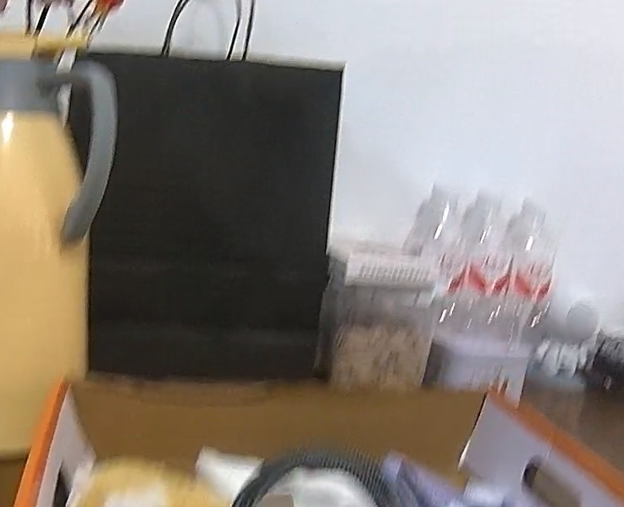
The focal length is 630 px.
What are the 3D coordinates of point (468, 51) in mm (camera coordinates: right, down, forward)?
(195, -256, 743)

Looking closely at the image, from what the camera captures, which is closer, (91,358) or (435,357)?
(91,358)

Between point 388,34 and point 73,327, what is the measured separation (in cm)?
49.3

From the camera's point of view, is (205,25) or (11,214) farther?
(205,25)

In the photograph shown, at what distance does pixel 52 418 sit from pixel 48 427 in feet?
0.040

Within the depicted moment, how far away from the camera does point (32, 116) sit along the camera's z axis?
1.362 feet

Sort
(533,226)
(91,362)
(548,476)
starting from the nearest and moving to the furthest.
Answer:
(548,476)
(91,362)
(533,226)

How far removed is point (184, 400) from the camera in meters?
0.418

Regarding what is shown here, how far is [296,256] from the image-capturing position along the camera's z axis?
601mm

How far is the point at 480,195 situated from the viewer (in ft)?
2.462

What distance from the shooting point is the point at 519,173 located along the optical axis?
2.569 ft

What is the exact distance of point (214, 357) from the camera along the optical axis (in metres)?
0.592

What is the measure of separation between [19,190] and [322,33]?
416 mm

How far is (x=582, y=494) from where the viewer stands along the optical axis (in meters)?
0.351

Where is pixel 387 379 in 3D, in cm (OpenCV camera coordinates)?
(7.7, 12.5, 62.7)

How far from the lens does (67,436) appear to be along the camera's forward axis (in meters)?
0.353

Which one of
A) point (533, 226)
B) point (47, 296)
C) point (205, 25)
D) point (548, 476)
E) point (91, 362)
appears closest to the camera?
point (548, 476)

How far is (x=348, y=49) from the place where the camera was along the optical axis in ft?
2.317

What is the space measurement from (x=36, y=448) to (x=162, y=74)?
0.384 meters

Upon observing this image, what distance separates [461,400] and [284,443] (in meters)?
0.144

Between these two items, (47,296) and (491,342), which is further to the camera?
(491,342)

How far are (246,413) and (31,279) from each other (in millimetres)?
179

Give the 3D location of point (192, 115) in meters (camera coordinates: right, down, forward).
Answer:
(-0.107, -0.131, 0.573)
